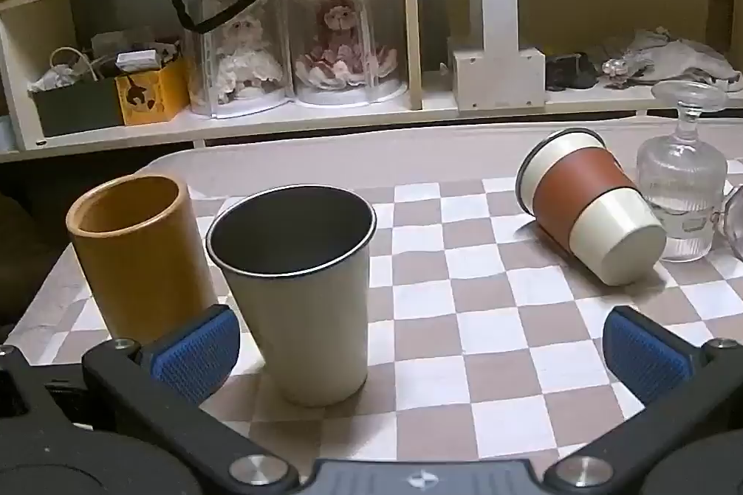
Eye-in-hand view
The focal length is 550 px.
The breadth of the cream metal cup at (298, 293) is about 6.6 centimetres.
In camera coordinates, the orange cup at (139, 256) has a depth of 23.9 centimetres.
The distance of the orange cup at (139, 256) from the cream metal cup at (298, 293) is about 8.2 centimetres.
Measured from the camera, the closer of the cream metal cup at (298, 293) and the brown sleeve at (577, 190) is the cream metal cup.
